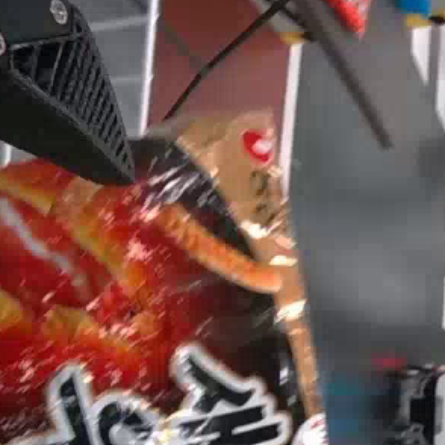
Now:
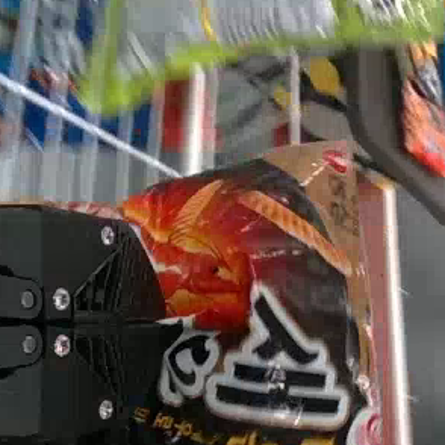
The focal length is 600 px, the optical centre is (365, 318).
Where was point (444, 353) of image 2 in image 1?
[326, 235]
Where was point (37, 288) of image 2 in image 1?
moved
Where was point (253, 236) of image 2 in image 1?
moved
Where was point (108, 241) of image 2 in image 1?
moved
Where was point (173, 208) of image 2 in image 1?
moved
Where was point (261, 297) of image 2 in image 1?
moved
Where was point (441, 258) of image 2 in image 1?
[339, 136]
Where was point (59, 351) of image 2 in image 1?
moved
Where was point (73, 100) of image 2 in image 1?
out of view
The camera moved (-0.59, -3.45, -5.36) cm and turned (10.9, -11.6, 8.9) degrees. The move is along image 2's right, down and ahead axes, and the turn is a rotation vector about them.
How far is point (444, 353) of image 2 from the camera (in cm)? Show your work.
Same point in image 1: (326, 235)
Lens distortion: small
Corrected for the turn = (326, 235) rotated by (-10.9, 11.6, -8.9) degrees = (444, 347)
Parallax in y = 347 - 353 = -6 px, too small to triangulate
Estimated depth ≈ 322.9 cm
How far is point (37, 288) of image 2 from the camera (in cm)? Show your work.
Same point in image 1: it moved, so can't triangulate
Estimated depth ≈ 12.7 cm
